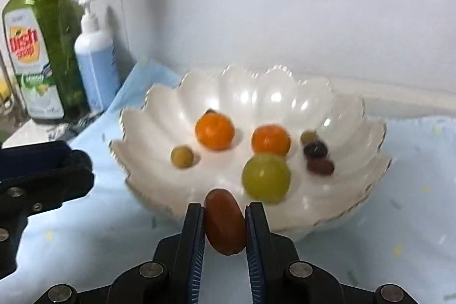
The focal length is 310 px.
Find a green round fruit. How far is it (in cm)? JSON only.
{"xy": [265, 173], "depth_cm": 28.2}
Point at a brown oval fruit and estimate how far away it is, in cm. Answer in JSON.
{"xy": [224, 222], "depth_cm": 11.7}
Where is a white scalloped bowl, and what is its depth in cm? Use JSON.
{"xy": [254, 100], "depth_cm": 42.2}
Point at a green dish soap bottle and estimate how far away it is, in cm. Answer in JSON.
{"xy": [40, 18], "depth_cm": 35.1}
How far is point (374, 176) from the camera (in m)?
0.248
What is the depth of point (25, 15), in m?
0.341
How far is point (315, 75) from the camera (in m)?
0.430
